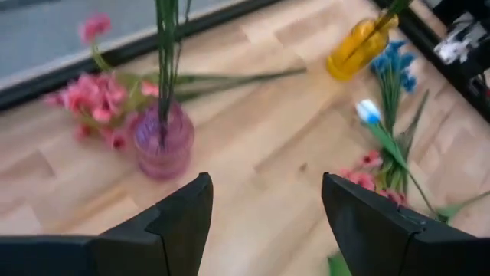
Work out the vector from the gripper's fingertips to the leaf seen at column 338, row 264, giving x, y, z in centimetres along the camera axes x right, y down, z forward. (11.2, 14.8, 22.1)
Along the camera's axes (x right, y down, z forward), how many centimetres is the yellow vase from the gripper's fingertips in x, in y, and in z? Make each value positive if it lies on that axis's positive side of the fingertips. (17.9, -17.3, 31.6)
